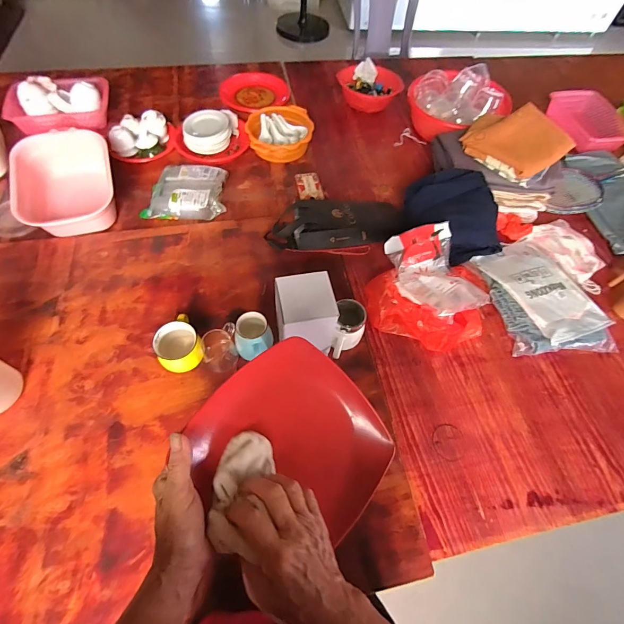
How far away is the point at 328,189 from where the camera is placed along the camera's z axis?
3.683ft

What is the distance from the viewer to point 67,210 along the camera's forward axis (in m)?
1.000

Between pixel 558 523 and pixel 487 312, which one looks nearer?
pixel 558 523

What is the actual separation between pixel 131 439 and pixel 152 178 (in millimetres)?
821

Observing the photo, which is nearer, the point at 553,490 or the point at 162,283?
the point at 553,490

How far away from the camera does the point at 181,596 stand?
0.296 m

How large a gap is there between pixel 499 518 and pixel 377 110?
134.8cm

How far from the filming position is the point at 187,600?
0.299 m

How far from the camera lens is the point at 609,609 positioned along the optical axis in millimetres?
1220

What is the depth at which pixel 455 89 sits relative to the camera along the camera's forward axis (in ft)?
3.983

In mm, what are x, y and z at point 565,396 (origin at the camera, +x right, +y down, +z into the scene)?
(588, 195, 798)

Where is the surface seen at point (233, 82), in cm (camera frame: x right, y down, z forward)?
(-31.0, -90.9, 136.3)

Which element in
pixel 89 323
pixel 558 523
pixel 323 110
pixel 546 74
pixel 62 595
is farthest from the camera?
pixel 546 74

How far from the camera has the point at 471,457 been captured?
721 mm

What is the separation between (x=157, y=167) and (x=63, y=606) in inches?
44.02

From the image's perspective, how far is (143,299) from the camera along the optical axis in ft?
2.838

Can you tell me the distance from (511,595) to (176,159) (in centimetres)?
196.2

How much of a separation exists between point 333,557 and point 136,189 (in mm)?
1133

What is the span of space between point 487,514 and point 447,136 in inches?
40.92

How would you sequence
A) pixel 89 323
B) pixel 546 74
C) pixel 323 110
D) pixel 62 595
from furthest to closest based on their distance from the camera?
pixel 546 74 > pixel 323 110 > pixel 89 323 > pixel 62 595

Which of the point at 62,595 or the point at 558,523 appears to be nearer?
the point at 62,595

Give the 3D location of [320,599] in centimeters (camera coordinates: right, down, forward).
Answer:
(0.7, 24.4, 29.2)

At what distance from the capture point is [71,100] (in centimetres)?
117.5
